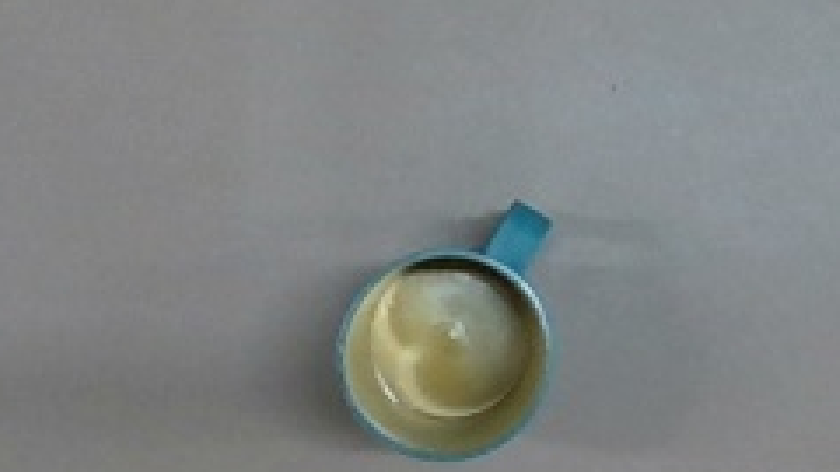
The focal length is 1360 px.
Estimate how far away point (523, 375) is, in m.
0.592
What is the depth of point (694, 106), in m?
0.602
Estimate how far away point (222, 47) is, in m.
0.604
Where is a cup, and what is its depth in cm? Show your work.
Location: (446, 337)
Edge pixels: (444, 249), (444, 459)
Apparent size = 459 - 249 = 210 px
Real size ~ 9.0 cm
Distance = focal length * real size / apparent size = 1360 * 9.0 / 210 = 58.3 cm
